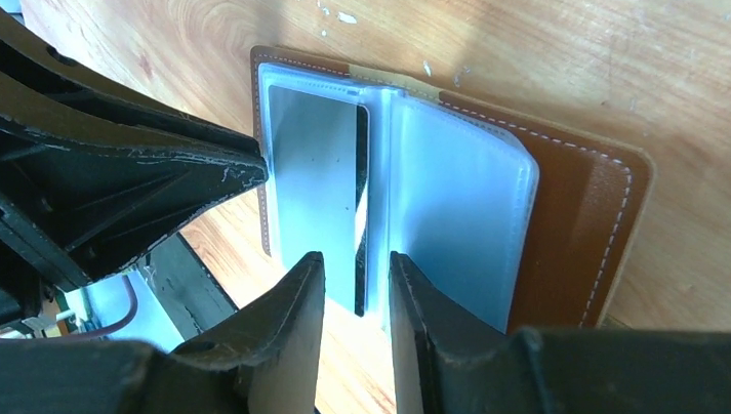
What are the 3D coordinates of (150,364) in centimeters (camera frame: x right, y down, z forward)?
(-1.7, 1.2, 3.4)

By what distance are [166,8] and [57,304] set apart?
16.9cm

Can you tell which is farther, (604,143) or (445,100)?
(445,100)

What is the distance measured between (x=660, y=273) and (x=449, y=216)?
0.054 metres

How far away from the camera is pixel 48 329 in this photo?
0.143m

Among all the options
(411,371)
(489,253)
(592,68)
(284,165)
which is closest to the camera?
(411,371)

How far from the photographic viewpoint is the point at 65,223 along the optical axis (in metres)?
0.145

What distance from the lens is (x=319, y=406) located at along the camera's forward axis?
0.835 feet

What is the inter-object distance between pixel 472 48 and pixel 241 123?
0.449ft

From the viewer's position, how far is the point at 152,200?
0.165 meters

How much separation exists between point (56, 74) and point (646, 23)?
15.8cm

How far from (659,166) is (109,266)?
0.580 ft

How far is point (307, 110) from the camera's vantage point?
16.2 cm

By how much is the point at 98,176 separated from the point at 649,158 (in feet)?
0.526

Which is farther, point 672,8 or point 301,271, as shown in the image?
point 301,271

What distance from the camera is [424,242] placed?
142 mm

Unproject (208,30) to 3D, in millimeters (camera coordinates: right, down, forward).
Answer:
(-78, -88, 218)

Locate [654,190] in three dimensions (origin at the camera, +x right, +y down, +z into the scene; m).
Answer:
(0.066, -0.004, 0.100)

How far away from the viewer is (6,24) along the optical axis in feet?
0.415

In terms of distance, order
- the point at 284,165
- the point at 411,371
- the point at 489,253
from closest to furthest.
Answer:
the point at 411,371
the point at 489,253
the point at 284,165

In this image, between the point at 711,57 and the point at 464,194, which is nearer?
the point at 711,57

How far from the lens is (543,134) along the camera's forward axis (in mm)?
114

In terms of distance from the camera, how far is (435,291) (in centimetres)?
10.4
